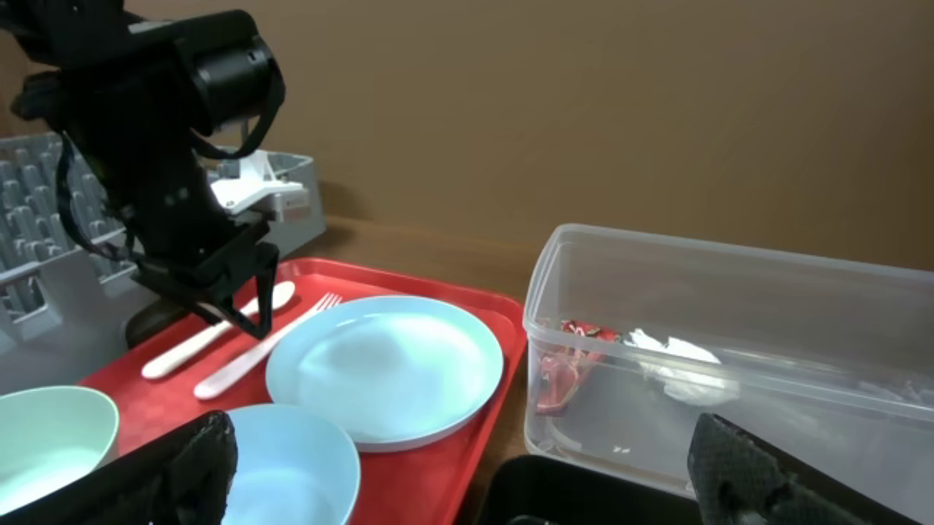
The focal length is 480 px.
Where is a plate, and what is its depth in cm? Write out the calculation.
Position in the image: (387, 363)
Opposite edges: (267, 374), (501, 374)
Size in the image = 501 - 267 = 234 px
Physical size ≈ 17.9 cm
Distance = focal length * physical size / size in the image = 480 * 17.9 / 234 = 36.7 cm
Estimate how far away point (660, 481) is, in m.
0.287
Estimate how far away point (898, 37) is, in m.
0.435
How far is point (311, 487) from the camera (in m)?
0.280
